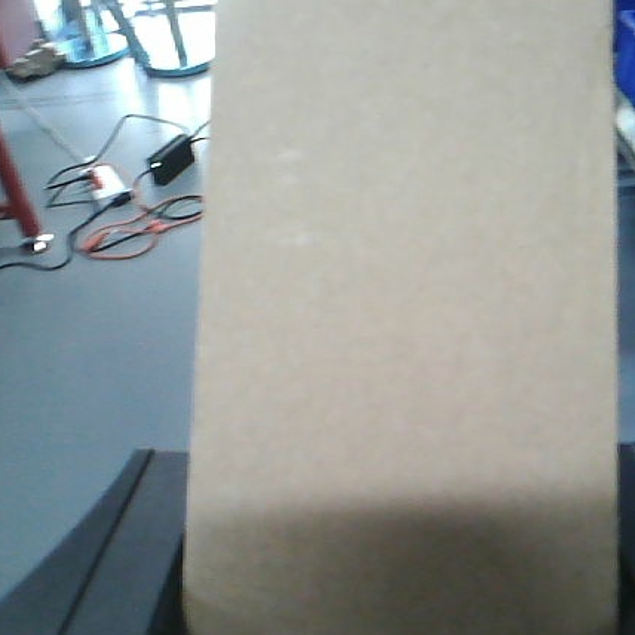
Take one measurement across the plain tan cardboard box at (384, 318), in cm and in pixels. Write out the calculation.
Real size ≈ 4.6 cm
Opposite edges: (199, 318), (616, 318)
Size in the image = 616 − 199 = 417 px
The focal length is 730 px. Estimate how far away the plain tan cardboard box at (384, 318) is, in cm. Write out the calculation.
Distance = focal length × real size / size in the image = 730 × 4.6 / 417 = 8.1 cm
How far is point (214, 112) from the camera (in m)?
0.08
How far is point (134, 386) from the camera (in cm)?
109.9
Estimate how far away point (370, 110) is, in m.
0.08
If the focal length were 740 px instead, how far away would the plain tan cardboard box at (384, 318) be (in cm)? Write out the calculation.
Distance = focal length × real size / size in the image = 740 × 4.6 / 417 = 8.2 cm
